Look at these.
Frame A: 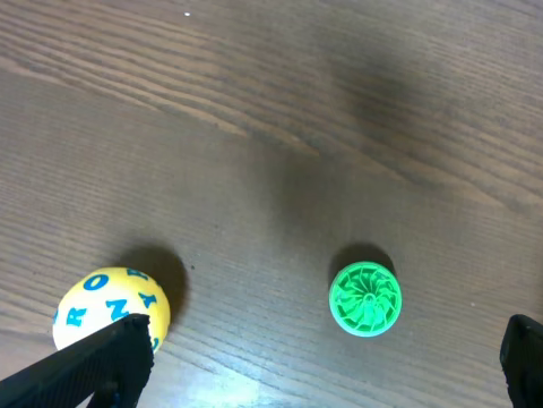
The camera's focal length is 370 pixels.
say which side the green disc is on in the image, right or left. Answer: right
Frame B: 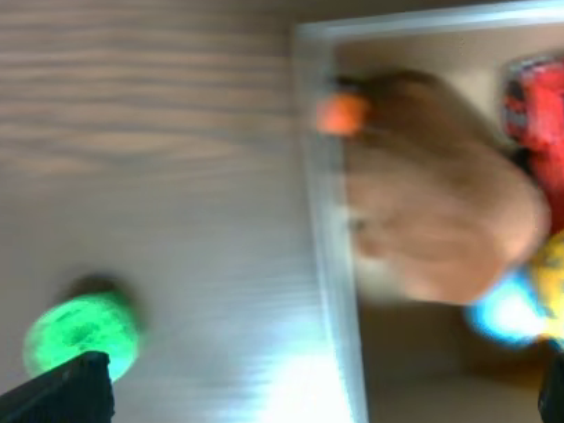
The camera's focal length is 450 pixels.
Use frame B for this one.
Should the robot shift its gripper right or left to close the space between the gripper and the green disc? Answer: left
